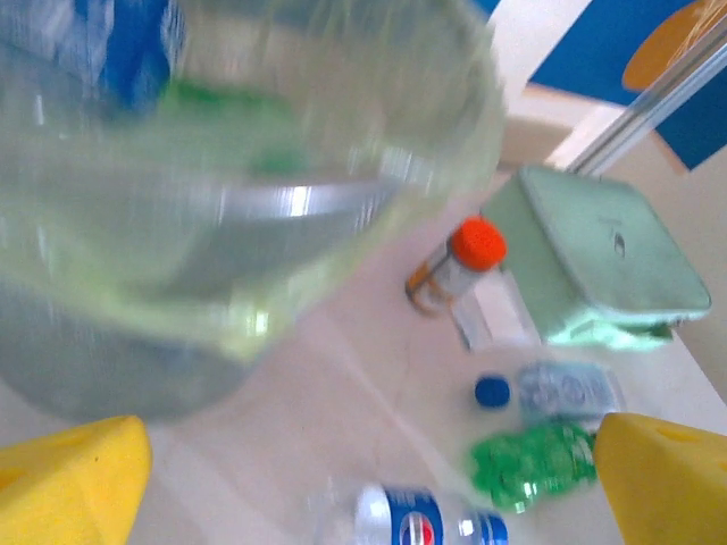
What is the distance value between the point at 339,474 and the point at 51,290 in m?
0.28

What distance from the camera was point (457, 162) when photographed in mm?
137

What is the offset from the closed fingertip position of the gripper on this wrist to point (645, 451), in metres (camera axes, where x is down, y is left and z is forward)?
(-0.003, -0.048, -0.016)

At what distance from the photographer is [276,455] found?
13.48 inches

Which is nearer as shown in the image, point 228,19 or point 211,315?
point 211,315

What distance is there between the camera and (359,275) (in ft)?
1.56

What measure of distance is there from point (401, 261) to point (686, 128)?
1.813 ft

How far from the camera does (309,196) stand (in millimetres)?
110

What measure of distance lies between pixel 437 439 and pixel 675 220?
594 mm

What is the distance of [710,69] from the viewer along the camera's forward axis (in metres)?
0.66

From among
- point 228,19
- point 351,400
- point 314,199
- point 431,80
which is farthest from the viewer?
point 351,400

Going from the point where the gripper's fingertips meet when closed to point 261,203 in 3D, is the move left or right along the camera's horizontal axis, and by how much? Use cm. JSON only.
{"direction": "left", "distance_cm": 2.6}

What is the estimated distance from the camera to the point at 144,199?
96mm

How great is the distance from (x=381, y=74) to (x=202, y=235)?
170mm

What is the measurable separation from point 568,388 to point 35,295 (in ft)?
1.42

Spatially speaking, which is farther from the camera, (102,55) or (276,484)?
(276,484)

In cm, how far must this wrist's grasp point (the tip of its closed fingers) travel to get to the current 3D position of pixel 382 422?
31.6

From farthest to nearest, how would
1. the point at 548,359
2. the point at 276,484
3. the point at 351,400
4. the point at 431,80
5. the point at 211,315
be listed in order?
the point at 548,359 → the point at 351,400 → the point at 276,484 → the point at 431,80 → the point at 211,315

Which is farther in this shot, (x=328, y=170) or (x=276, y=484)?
(x=276, y=484)

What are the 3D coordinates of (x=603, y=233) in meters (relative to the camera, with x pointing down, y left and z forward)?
(-0.049, -0.302, 0.559)

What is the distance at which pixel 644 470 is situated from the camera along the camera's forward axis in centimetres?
7.8

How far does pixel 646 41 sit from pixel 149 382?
743 mm

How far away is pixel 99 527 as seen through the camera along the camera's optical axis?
0.08 metres

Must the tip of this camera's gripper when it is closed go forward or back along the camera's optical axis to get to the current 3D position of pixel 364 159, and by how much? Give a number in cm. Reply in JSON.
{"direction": "forward", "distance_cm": 2.5}

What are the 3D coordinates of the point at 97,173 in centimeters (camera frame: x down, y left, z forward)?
(-2.0, 5.4, 8.9)

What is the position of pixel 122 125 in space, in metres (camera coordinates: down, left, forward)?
(-0.058, 0.097, 0.177)

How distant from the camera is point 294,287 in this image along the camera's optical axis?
163 mm
